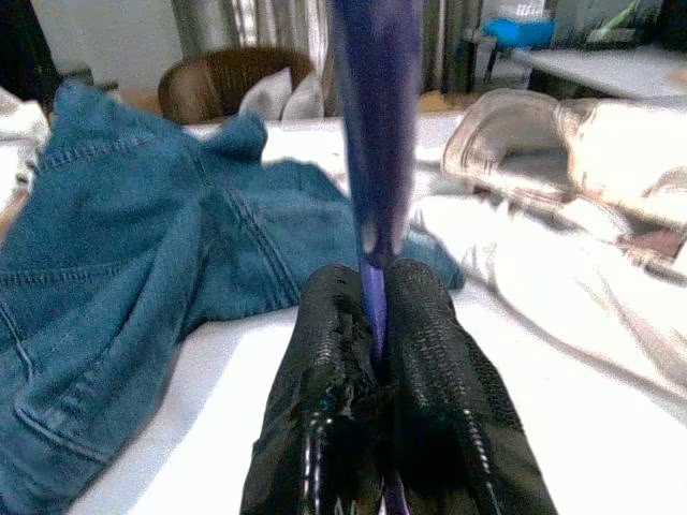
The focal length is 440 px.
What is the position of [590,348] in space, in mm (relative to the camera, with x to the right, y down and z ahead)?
(152, 59, 262)

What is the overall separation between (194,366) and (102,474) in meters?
0.07

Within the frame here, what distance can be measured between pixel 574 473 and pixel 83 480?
9.04 inches

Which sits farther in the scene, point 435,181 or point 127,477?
point 435,181

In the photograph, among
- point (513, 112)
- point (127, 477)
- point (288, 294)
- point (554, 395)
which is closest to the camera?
point (127, 477)

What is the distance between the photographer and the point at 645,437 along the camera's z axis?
224 millimetres

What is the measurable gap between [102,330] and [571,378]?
0.27m

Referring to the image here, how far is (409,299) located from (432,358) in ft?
0.04

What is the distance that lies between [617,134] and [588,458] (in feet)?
0.90

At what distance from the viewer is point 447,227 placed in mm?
388

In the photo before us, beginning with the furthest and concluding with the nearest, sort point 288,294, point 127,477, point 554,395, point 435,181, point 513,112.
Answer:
1. point 435,181
2. point 513,112
3. point 288,294
4. point 554,395
5. point 127,477

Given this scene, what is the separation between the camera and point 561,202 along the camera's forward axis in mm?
352

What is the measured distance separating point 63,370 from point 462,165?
1.191 feet

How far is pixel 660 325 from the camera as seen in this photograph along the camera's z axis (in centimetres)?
26.8

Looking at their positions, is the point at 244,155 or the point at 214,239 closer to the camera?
the point at 214,239

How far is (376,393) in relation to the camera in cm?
6.3

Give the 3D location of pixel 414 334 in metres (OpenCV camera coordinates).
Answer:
(0.011, 0.013, 0.066)

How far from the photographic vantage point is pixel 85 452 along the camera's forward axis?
19.5 cm

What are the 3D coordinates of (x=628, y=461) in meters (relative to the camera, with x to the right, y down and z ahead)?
(0.142, 0.105, 0.213)

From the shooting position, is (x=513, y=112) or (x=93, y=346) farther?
(x=513, y=112)

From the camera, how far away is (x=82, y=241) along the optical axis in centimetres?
31.7

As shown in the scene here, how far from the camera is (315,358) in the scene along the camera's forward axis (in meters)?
0.06

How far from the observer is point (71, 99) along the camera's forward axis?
35.1cm
